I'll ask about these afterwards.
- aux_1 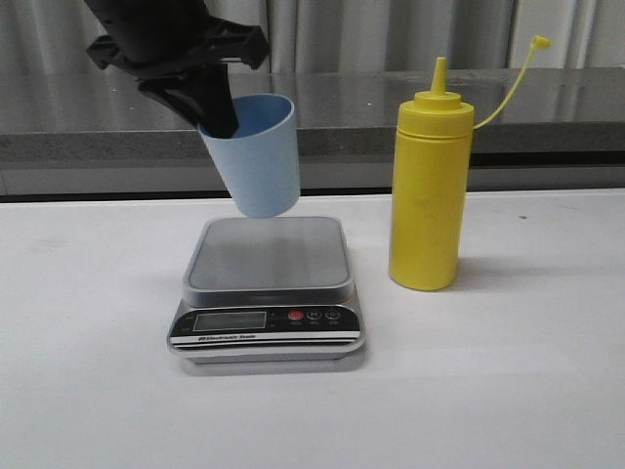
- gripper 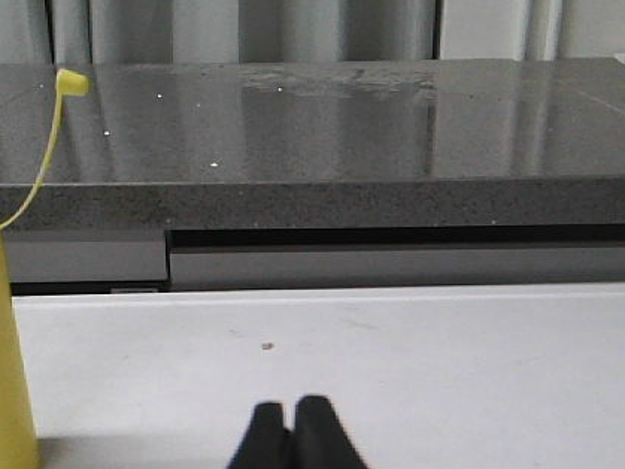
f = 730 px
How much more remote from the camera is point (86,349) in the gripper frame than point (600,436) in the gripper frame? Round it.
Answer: About 4 inches.
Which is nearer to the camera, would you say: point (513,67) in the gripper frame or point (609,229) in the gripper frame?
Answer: Point (609,229) in the gripper frame.
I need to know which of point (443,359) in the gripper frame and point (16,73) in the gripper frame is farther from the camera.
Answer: Point (16,73) in the gripper frame.
